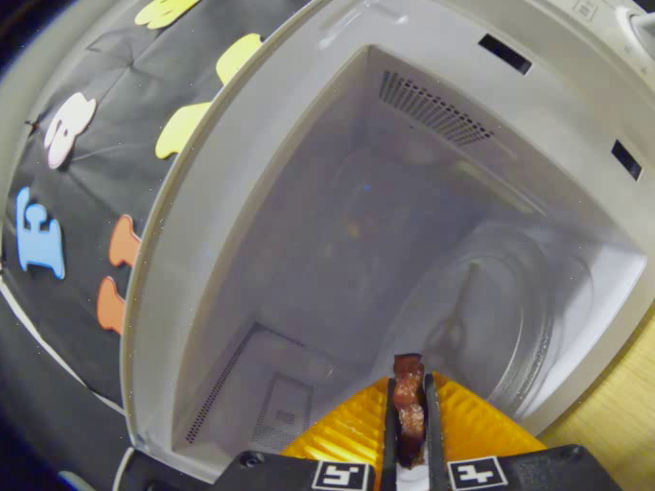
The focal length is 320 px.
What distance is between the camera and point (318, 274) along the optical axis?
1.252ft

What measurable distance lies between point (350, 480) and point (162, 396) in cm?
10.9

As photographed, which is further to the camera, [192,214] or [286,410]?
[286,410]

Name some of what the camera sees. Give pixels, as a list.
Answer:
- glass turntable (509, 316)
- microwave oven (548, 29)

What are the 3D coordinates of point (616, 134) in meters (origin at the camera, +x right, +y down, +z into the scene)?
(0.122, -0.060, 0.081)

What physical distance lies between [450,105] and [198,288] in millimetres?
123

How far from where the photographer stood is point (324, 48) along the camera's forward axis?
85 millimetres

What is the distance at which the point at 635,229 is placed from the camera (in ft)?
0.31

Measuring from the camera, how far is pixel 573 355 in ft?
0.39

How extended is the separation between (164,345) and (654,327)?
0.27 meters

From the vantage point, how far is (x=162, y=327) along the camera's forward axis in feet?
0.35

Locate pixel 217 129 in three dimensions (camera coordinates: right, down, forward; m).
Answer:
(-0.039, -0.043, 0.092)

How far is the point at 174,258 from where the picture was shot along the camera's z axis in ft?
0.33

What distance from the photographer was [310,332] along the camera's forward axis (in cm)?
40.0

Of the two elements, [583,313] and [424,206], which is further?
[424,206]

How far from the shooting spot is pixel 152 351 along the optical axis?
108mm

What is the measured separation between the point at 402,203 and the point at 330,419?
301mm

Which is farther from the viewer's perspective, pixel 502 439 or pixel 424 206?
pixel 424 206
